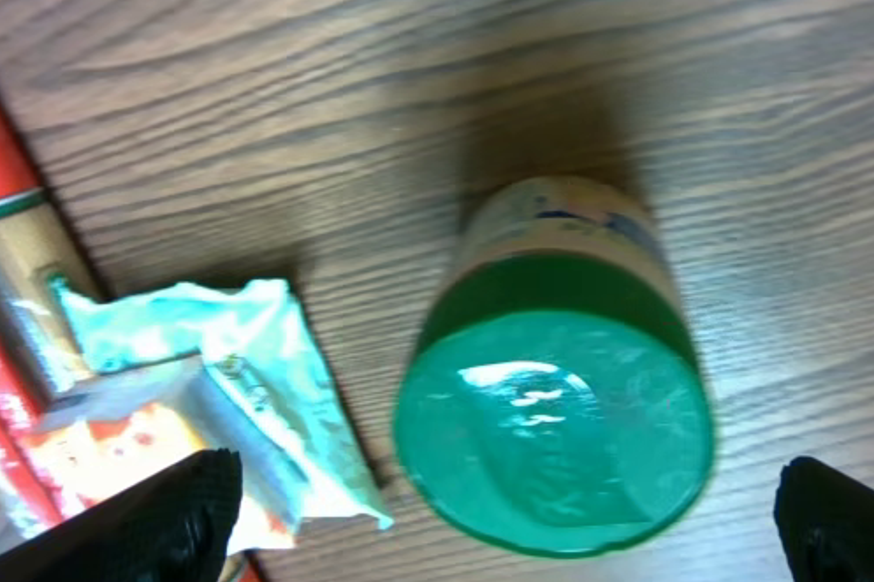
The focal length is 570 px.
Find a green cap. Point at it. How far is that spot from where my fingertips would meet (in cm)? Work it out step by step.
Where the fingertips would meet: pixel (505, 483), depth ≈ 9.5 cm
Green cap: pixel (556, 436), depth ≈ 11.0 cm
Forward = object depth - fingertip depth = 11.0 - 9.5 = 1.5 cm
Right of the fingertips ≈ 1.0 cm
Down from the fingertips ≈ -0.3 cm
Straight-line distance = √(forward² + right² + down²) = √(1.5² + 1.0² + (-0.3)²) = 1.8 cm
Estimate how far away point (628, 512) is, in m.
0.115
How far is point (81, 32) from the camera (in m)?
0.171
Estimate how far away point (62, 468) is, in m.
0.170
